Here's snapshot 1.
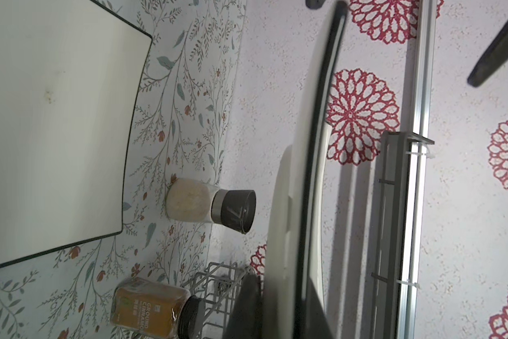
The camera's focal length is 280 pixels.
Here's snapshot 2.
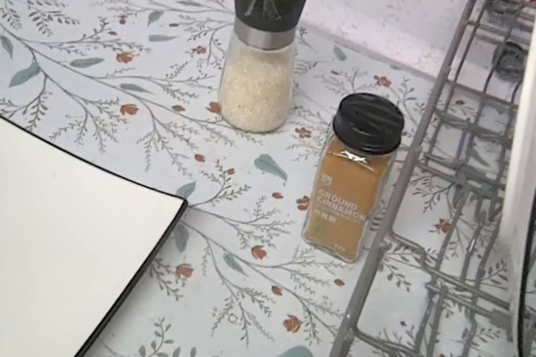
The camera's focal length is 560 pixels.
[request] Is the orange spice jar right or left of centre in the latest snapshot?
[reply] Right
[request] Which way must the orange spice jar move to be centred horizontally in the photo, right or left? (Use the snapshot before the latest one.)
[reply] Right
